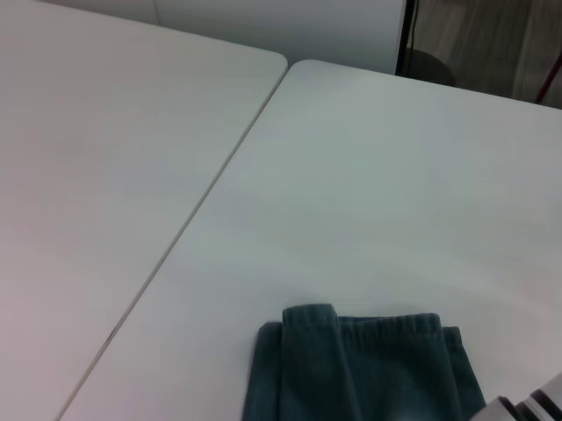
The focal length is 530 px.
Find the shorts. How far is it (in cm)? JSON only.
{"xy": [364, 369], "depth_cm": 47.9}
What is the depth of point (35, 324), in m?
0.532
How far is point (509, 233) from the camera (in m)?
0.563
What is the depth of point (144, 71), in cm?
78.0
